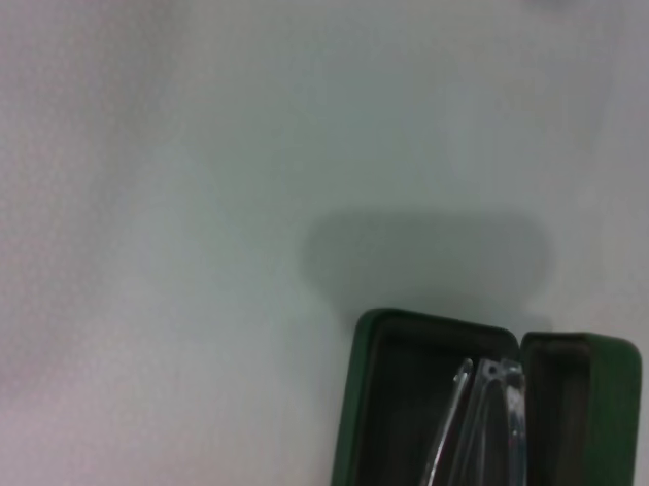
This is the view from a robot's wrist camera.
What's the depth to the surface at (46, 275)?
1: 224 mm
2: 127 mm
1
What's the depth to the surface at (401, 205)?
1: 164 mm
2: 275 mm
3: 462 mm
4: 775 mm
2
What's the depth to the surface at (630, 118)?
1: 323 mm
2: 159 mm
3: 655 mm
1
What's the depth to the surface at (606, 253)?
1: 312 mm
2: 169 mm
1
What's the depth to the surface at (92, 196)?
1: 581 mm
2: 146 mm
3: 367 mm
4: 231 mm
4
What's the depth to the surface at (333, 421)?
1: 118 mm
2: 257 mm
2
